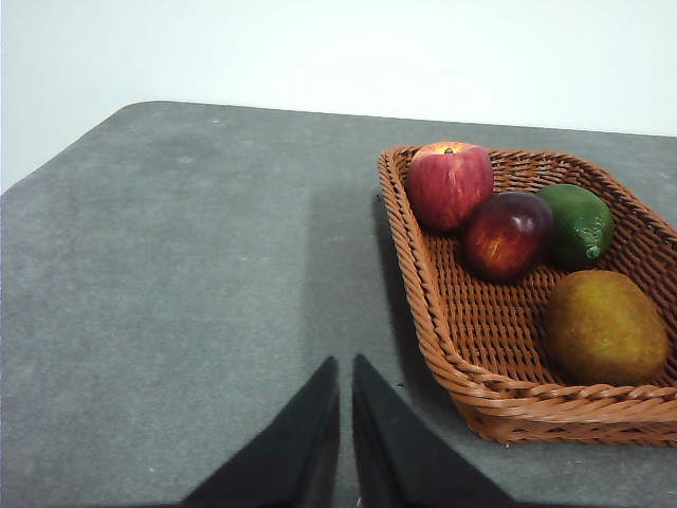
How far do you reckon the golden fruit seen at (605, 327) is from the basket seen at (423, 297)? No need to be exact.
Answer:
4 inches.
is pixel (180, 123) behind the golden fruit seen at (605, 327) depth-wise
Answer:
Yes.
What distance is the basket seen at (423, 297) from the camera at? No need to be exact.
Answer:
10 inches.
